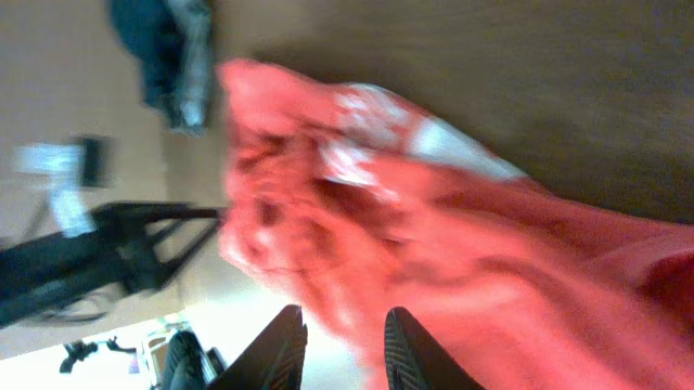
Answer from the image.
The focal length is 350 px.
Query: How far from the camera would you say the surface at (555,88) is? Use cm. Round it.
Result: roughly 13 cm
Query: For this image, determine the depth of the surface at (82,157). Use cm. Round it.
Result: roughly 28 cm
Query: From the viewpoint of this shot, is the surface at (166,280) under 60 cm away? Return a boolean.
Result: true
